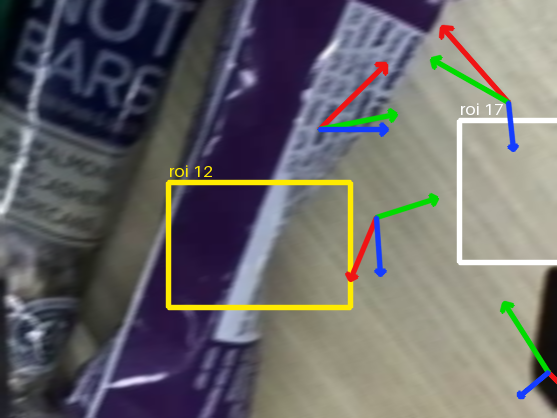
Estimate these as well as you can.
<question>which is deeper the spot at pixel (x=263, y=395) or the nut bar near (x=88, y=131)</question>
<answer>The spot at pixel (x=263, y=395)</answer>
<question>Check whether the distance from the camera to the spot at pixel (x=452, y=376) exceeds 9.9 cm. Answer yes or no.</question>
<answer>Yes</answer>
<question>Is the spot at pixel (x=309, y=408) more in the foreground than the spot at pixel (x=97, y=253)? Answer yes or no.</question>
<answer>No</answer>
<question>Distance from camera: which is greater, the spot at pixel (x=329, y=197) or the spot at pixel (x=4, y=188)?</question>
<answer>The spot at pixel (x=329, y=197)</answer>
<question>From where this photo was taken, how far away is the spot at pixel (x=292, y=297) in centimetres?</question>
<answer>23.3 cm</answer>
